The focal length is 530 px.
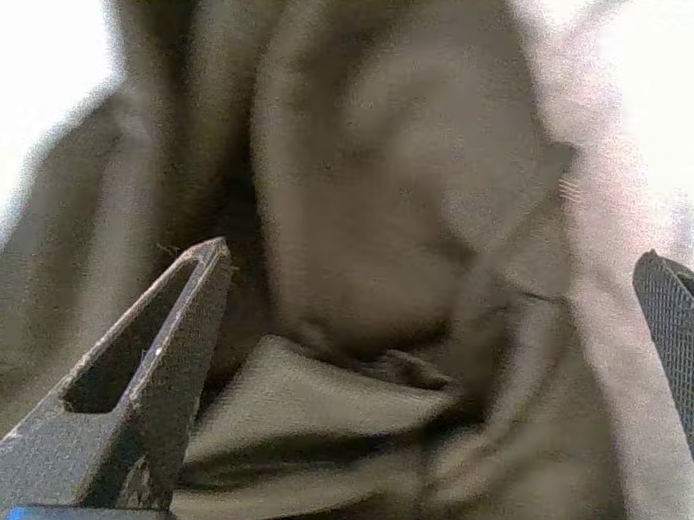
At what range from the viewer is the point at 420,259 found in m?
0.226

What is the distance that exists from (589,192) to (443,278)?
0.246ft

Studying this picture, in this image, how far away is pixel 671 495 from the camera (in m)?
0.198

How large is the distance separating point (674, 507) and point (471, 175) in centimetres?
15.7

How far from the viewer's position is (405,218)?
0.749 feet

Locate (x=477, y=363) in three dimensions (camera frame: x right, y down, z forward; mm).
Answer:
(52, 41, 207)

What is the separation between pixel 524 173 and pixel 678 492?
5.60 inches

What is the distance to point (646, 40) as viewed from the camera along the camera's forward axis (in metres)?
0.219

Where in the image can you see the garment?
[369,223]

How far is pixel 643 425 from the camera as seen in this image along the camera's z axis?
0.677 ft

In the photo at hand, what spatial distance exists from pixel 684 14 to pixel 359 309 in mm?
186

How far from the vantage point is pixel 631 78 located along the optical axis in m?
0.221

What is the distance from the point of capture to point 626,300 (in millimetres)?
216

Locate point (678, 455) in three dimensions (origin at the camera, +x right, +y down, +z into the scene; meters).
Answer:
(0.134, 0.079, 0.200)

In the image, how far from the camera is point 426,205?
0.746 ft
